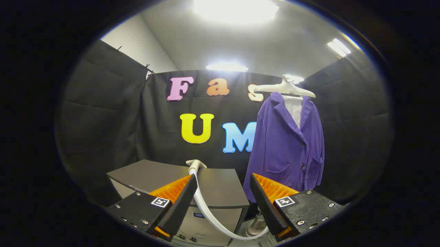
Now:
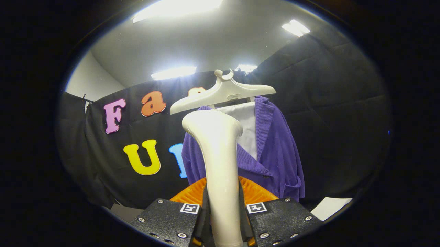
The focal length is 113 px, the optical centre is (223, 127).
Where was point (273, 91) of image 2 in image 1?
[314, 96]
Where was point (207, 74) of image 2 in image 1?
[264, 76]
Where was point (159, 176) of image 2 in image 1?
[203, 146]
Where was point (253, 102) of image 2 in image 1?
[301, 97]
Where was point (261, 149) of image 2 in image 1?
[302, 124]
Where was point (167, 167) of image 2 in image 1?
[214, 140]
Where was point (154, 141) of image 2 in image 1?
[212, 115]
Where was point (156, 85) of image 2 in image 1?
[223, 74]
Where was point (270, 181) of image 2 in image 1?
[304, 149]
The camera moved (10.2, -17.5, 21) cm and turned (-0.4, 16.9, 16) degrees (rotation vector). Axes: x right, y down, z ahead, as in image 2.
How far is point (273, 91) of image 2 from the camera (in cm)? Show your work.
Same point in image 1: (314, 96)
Lens distortion: too large to triangulate
Depth by eye ≈ 42.9 cm
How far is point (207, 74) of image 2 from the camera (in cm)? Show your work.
Same point in image 1: (264, 76)
Lens distortion: too large to triangulate
Depth by eye ≈ 109.1 cm
